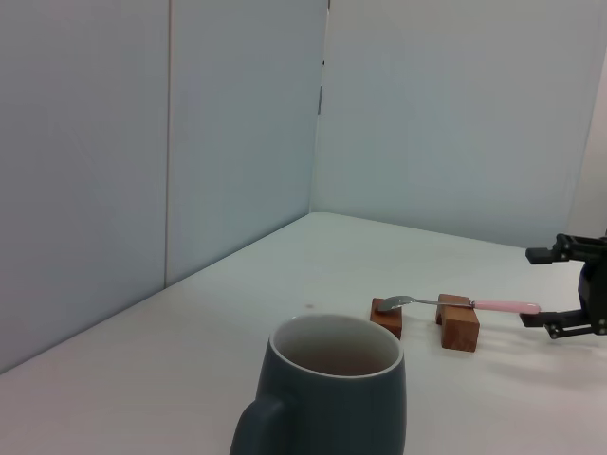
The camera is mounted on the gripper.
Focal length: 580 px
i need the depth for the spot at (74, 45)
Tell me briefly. The spot at (74, 45) is at a depth of 43.9 centimeters.
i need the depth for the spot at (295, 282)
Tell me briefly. The spot at (295, 282) is at a depth of 65.5 centimeters.
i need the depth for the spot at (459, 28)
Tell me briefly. The spot at (459, 28) is at a depth of 83.4 centimeters.
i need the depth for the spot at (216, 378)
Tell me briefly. The spot at (216, 378) is at a depth of 45.4 centimeters.
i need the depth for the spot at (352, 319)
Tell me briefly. The spot at (352, 319) is at a depth of 36.7 centimeters.
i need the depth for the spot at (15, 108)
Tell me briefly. The spot at (15, 108) is at a depth of 40.3 centimeters.
